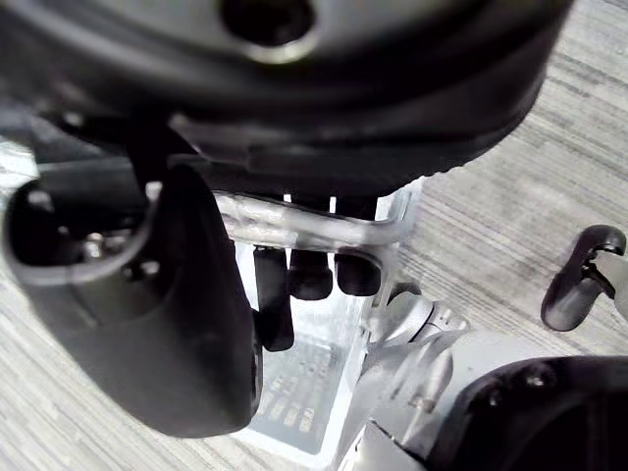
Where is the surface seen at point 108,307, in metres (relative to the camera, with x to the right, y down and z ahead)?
(-0.035, 0.011, 0.049)

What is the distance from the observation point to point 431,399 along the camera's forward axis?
173 millimetres

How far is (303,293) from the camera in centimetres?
12.6

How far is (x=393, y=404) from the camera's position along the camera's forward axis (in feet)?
0.66

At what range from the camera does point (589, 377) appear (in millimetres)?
85

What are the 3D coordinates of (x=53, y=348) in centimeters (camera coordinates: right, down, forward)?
(-86.1, 35.0, 95.7)

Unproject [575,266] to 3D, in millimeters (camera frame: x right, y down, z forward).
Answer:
(421, 43, 490)

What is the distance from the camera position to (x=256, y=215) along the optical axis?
0.09 meters

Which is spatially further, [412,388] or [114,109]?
[412,388]

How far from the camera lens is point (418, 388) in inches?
7.31

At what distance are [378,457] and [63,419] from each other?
126.2 centimetres

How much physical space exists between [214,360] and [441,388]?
6.00 inches

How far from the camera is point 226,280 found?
6.8 cm

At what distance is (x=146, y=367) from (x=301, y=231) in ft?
0.18

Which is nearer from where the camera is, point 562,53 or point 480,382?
point 480,382

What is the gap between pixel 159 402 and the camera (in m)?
0.07

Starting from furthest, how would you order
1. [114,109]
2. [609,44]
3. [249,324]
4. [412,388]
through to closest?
[609,44], [412,388], [249,324], [114,109]

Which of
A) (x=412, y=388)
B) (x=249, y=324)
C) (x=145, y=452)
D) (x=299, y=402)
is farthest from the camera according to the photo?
(x=145, y=452)

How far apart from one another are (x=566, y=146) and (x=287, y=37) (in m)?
0.66

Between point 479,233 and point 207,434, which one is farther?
point 479,233

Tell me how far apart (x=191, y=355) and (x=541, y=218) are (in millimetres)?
637

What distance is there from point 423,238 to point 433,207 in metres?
0.06

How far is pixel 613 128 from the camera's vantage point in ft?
1.62
